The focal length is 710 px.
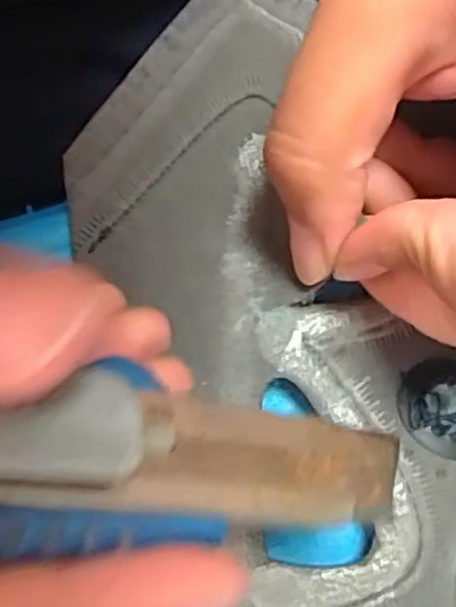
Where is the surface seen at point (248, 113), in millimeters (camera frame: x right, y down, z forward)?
(5, -43, 162)

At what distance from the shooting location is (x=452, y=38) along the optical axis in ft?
0.388

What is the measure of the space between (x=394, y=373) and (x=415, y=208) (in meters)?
0.040

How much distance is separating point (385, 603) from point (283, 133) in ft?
0.304

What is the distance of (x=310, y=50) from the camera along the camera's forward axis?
126 millimetres

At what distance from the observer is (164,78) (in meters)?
0.165

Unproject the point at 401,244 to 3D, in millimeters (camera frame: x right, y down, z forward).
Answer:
(30, -10, 124)

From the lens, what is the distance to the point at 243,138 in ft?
0.528

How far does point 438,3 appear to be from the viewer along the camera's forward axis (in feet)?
0.379

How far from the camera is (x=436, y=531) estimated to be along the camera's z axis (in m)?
0.141

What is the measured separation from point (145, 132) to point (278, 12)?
0.137ft

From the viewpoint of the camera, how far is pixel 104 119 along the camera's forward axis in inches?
6.43

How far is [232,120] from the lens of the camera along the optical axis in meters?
0.162

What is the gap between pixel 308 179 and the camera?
128 millimetres

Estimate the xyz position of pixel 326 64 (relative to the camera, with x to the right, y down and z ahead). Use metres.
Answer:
(0.017, -0.041, 0.123)
